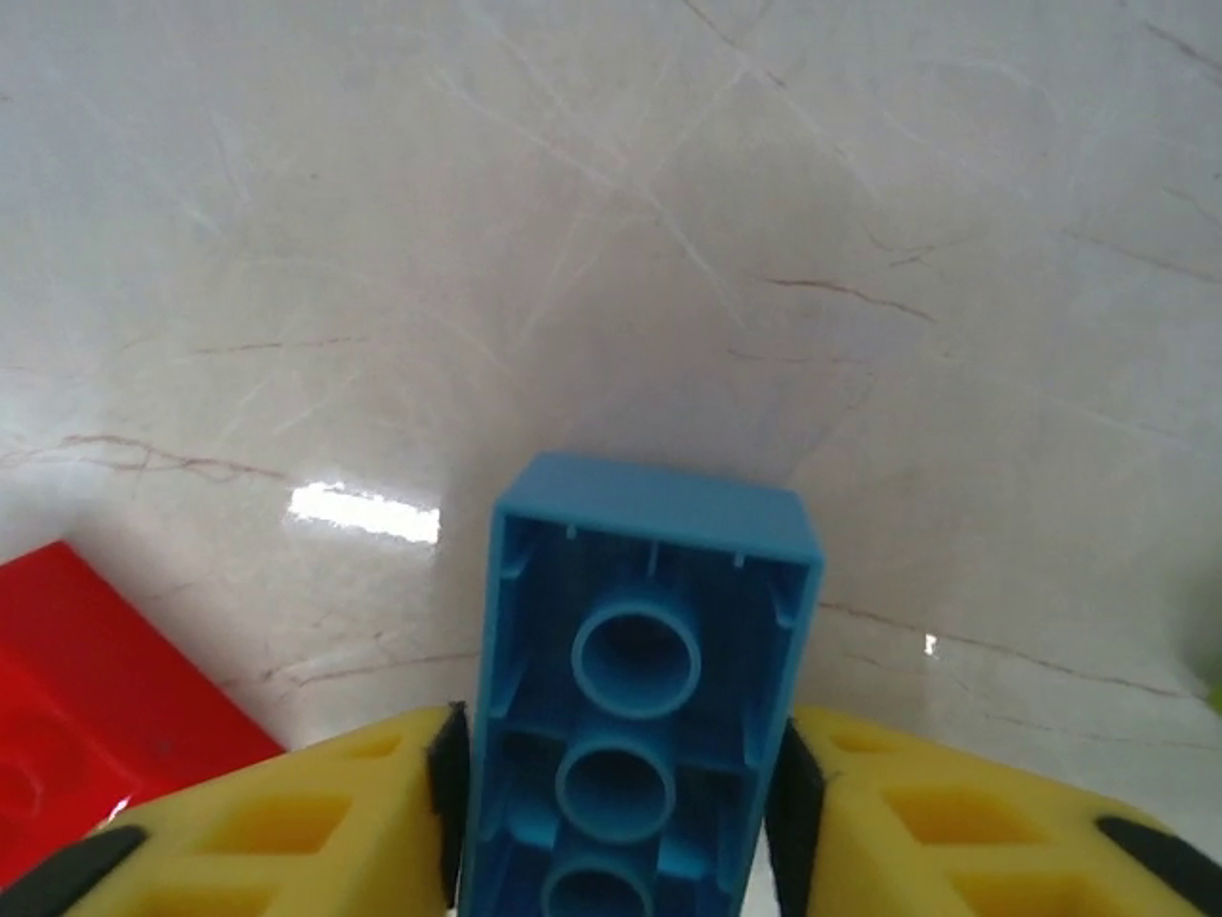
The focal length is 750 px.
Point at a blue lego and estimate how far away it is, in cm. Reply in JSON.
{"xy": [652, 591], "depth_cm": 7.8}
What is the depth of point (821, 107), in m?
0.080
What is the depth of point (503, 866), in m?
0.090
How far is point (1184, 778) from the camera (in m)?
0.094
